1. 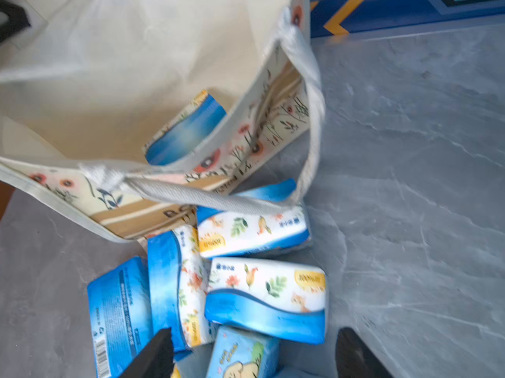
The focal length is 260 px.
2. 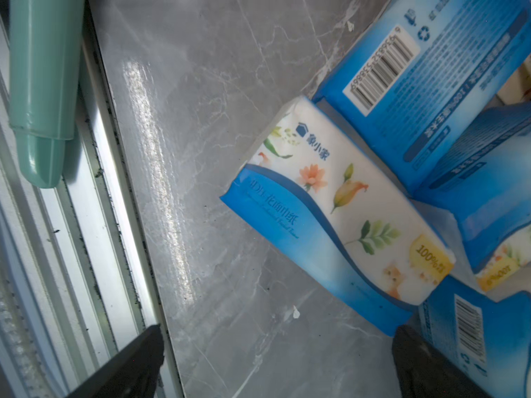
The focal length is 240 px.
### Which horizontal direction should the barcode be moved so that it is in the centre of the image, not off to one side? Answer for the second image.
left

